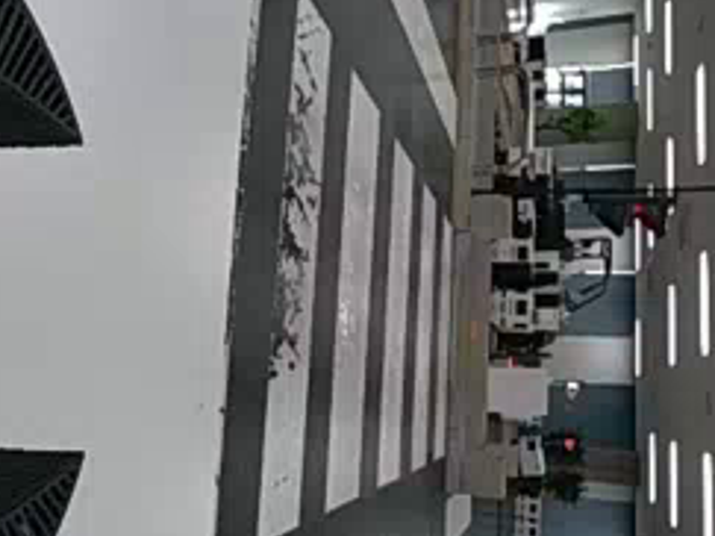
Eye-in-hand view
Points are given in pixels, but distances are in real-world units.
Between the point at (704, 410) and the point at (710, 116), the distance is 347 cm.
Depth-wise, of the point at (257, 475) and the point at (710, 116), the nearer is the point at (257, 475).
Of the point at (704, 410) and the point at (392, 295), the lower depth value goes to the point at (392, 295).
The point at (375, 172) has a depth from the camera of 383 cm.
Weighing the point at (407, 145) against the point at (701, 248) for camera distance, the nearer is the point at (407, 145).
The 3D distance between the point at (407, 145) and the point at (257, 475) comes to 291 cm.
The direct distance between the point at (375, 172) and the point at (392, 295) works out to 84 cm.
